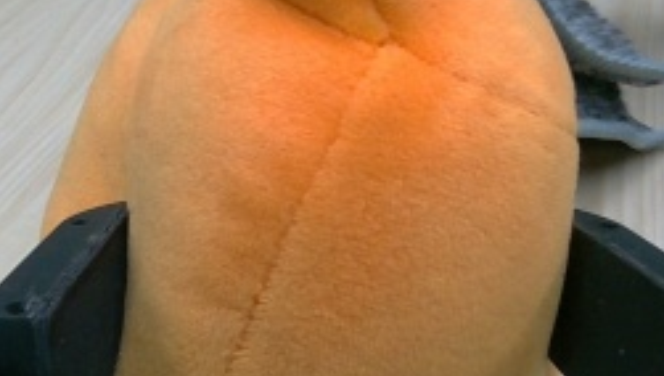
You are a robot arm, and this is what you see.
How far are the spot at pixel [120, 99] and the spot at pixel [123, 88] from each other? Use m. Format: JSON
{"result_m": 0.002}
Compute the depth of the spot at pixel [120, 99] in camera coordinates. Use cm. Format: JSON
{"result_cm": 9.1}
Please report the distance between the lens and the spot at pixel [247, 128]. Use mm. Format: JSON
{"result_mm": 69}
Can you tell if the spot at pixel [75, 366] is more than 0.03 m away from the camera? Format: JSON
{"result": true}
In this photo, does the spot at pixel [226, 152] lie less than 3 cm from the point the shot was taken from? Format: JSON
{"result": false}
